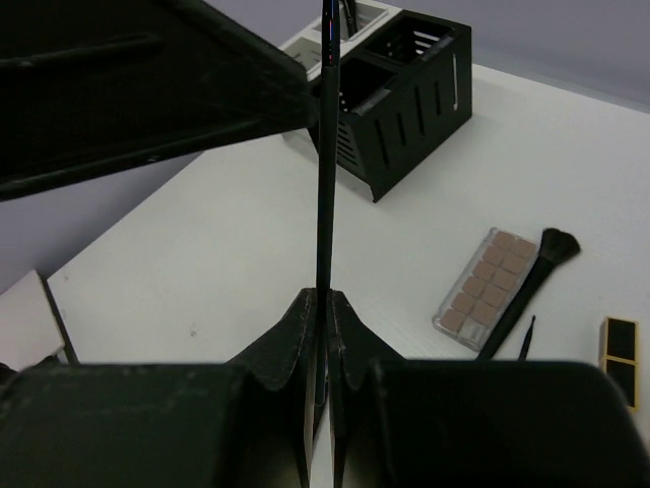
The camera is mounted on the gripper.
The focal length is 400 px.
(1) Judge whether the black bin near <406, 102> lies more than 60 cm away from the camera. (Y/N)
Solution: N.
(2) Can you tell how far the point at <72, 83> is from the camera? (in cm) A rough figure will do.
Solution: 8 cm from the camera.
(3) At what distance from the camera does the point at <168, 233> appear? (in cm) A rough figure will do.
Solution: About 60 cm.
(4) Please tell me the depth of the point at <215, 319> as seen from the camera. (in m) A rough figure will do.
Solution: I'd estimate 0.48 m.
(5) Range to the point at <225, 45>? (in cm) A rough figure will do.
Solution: I'd say 8 cm.
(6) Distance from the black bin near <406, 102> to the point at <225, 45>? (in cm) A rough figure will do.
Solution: Approximately 39 cm.
